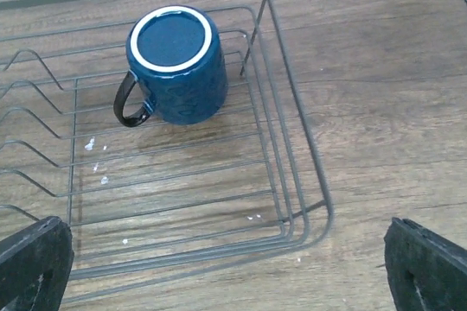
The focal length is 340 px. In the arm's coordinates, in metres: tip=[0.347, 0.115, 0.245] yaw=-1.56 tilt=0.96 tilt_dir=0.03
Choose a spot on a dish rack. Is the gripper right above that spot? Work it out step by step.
Dish rack: at (163, 201)
Going straight down, the gripper lands at: (235, 287)
Offset right in the picture ≈ -0.070 m
Offset up in the picture ≈ 0.076 m
Picture right, in the arm's axes = (cos(yaw), sin(yaw)) = (cos(-1.56), sin(-1.56)) = (0.011, -1.000)
Picture up, in the arm's axes = (-sin(yaw), cos(yaw)) = (1.000, 0.011)
Move = offset right * picture right + offset up * picture up = -0.070 * (0.011, -1.000) + 0.076 * (1.000, 0.011) = (0.075, 0.071) m
Target = tip + move = (0.347, 0.115) + (0.075, 0.071) = (0.422, 0.186) m
Length of the move = sqrt(0.075^2 + 0.071^2) = 0.103 m
Lined up (within 0.02 m)? 0.103 >= 0.02, so no
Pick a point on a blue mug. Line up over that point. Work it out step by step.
Blue mug: at (175, 56)
Going straight down, the gripper lands at: (235, 287)
Offset right in the picture ≈ -0.048 m
Offset up in the picture ≈ 0.168 m
Picture right, in the arm's axes = (cos(yaw), sin(yaw)) = (cos(-1.56), sin(-1.56)) = (0.011, -1.000)
Picture up, in the arm's axes = (-sin(yaw), cos(yaw)) = (1.000, 0.011)
Move = offset right * picture right + offset up * picture up = -0.048 * (0.011, -1.000) + 0.168 * (1.000, 0.011) = (0.167, 0.050) m
Target = tip + move = (0.347, 0.115) + (0.167, 0.050) = (0.514, 0.165) m
Length of the move = sqrt(0.167^2 + 0.050^2) = 0.174 m
Lined up to begin with (within 0.02 m)? 0.174 >= 0.02, so no
